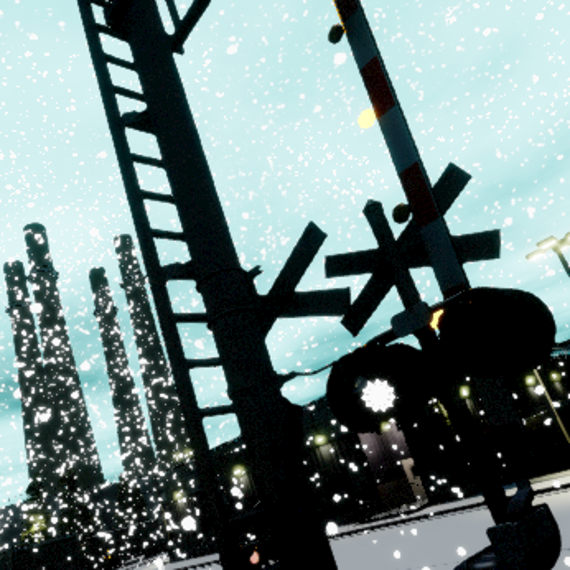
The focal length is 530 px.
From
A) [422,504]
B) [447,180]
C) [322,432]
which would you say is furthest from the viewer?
[322,432]

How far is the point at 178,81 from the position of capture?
5683 mm

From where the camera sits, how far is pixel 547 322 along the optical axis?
467cm

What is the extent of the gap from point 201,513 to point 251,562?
127 feet

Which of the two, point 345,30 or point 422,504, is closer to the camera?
point 345,30

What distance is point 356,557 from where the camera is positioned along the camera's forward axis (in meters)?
19.9

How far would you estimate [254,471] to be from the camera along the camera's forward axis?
419 centimetres

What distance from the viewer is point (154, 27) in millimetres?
5873

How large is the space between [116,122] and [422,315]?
371cm

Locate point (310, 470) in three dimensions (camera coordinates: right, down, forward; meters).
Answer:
(1.58, 12.59, 34.85)

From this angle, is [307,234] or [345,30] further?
[345,30]

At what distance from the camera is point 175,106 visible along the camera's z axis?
5.45 m

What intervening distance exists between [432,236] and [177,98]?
2904 millimetres

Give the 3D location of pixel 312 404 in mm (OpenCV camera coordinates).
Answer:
(1648, 8091, 34948)

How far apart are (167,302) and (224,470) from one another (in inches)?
64.4

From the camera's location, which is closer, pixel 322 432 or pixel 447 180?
pixel 447 180

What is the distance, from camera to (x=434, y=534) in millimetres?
20256

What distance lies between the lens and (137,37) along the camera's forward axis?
5.82m

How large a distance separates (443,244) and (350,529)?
89.4 ft

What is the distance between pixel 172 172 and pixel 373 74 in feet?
7.59

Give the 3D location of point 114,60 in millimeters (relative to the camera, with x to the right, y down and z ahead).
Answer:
(-2010, -2576, 6208)

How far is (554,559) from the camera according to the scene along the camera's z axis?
4.56 metres

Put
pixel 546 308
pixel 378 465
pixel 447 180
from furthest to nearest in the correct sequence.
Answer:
pixel 378 465, pixel 447 180, pixel 546 308
